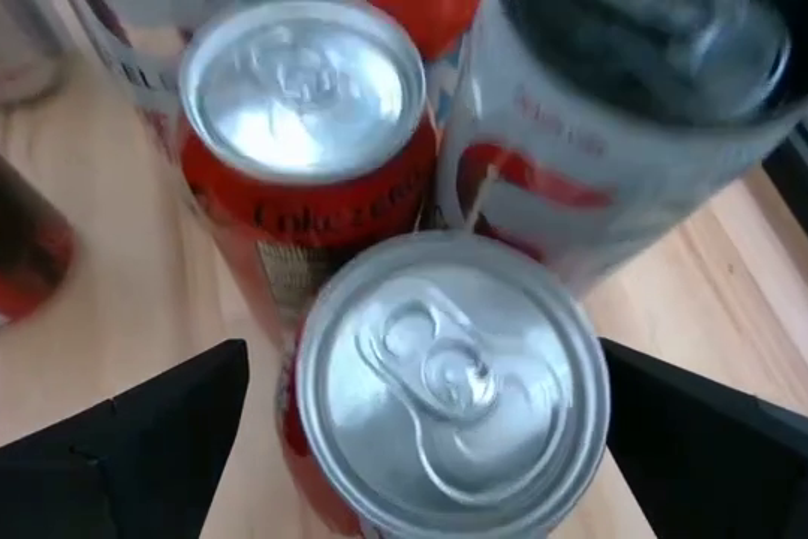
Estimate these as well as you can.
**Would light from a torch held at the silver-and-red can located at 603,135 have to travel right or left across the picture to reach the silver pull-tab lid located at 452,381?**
left

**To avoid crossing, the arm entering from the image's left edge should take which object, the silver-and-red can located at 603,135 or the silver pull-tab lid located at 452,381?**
the silver pull-tab lid

